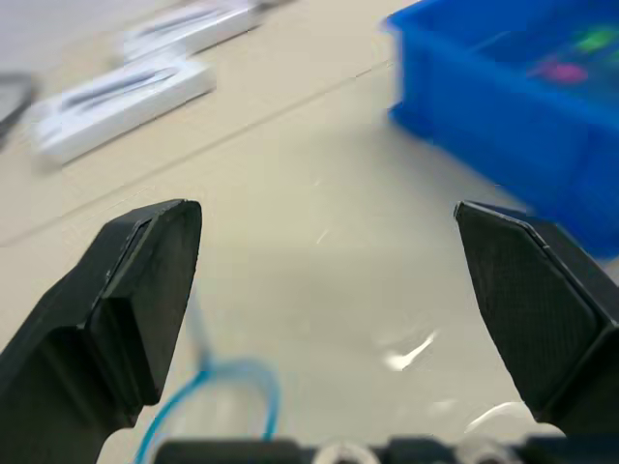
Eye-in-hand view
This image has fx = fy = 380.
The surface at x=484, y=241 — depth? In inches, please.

3.3 in

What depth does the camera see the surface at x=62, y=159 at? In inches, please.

12.7 in

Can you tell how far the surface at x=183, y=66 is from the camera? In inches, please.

14.4 in

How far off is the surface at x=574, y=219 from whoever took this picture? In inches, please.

7.5 in

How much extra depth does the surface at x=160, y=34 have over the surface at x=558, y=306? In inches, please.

14.0 in

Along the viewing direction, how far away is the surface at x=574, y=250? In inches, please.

2.6 in

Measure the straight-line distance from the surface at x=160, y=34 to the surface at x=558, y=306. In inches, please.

18.6 in

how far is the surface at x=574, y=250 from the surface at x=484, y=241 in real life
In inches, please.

0.8 in

